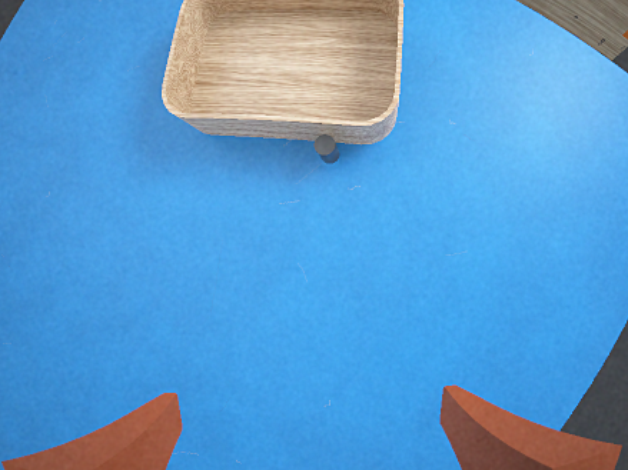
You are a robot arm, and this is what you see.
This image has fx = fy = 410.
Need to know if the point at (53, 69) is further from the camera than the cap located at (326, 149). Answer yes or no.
Yes.
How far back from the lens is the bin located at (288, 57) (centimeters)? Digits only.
31.5
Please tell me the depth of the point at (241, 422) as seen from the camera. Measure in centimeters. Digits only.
31.6
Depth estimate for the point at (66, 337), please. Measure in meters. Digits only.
0.347
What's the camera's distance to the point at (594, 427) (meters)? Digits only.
1.094
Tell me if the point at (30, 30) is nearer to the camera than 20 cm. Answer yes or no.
No.
